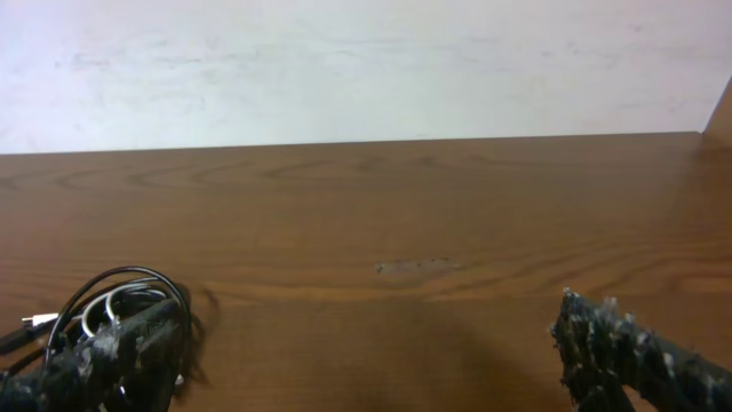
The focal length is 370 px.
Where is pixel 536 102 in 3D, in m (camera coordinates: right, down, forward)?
(0.269, -0.157, 0.570)

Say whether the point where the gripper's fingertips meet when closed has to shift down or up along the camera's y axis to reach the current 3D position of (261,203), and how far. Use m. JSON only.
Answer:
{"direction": "up", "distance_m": 0.036}

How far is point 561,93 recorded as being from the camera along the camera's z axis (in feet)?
1.845

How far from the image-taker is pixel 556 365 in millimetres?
260

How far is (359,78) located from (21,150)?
1.909 ft

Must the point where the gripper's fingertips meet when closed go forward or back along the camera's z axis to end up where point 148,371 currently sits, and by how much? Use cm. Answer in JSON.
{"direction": "back", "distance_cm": 1.8}

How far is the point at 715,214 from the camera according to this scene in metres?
0.405

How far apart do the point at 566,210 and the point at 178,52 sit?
560 mm

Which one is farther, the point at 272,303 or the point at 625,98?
the point at 625,98

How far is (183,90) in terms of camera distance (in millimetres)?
564

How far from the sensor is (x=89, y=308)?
11.28 inches

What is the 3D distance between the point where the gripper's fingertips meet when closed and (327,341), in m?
0.204

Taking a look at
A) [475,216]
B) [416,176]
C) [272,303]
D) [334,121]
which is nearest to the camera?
[272,303]

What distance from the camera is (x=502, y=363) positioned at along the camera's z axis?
264mm

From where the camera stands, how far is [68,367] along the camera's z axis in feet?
0.205

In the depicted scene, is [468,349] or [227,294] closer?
[468,349]

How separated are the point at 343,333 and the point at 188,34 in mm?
474

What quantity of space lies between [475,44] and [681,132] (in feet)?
1.239

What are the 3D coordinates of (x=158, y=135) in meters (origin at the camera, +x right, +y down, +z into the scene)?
(-0.332, -0.112, 0.601)

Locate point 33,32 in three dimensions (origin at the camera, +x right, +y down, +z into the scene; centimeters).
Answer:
(-46.6, -24.4, 52.3)

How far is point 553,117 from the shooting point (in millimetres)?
583

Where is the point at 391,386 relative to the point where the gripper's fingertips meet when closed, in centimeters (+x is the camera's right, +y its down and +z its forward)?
(2.0, 8.9, 15.8)

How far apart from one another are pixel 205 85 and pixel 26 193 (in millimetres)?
282

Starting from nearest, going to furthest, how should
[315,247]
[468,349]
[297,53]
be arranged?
[468,349] < [315,247] < [297,53]

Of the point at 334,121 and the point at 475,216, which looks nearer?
the point at 475,216

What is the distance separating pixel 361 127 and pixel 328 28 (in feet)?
0.500

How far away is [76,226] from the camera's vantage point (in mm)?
432
